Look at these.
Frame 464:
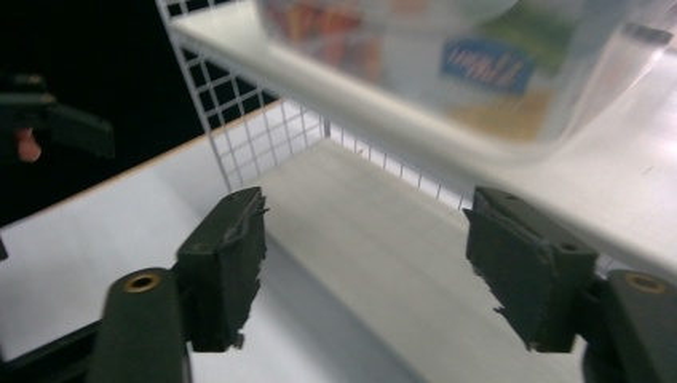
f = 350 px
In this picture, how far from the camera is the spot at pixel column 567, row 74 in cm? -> 10.1
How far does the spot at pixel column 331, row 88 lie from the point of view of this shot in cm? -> 17.4
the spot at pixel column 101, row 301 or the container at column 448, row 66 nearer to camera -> container at column 448, row 66
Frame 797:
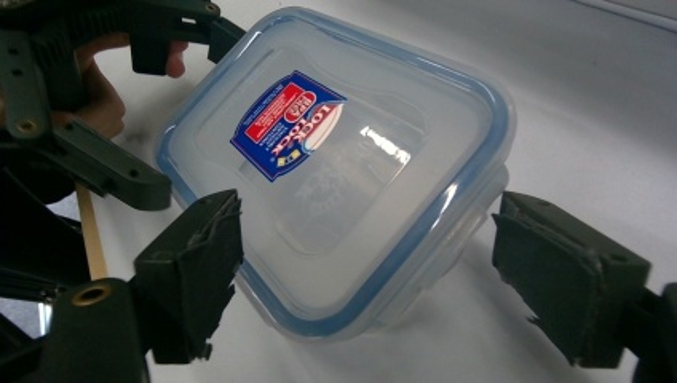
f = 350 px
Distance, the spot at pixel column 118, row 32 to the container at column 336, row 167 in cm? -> 14.1
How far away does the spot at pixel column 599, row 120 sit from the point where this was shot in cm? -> 13.2
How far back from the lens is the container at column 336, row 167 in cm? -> 10.5
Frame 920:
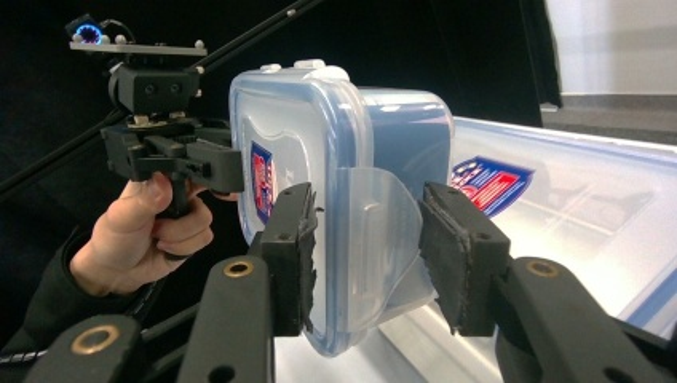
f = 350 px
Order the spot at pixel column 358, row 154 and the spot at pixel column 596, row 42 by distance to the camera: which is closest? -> spot at pixel column 358, row 154
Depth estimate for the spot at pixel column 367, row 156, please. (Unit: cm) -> 9.3
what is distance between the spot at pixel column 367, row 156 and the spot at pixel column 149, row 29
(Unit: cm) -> 112.7
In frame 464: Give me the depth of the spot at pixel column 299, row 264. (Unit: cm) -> 34.1
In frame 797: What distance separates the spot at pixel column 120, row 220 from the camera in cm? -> 21.5
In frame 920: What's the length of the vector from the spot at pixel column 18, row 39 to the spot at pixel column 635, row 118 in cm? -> 210.6
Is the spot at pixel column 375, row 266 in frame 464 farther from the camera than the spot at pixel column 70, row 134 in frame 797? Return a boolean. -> True
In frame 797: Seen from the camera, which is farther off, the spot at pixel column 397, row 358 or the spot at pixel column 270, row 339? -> spot at pixel column 270, row 339
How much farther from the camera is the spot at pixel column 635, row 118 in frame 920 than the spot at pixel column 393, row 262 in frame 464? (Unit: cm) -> 109.4
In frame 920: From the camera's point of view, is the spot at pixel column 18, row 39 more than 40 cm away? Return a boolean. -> True
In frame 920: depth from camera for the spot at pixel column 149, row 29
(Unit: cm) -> 97.4
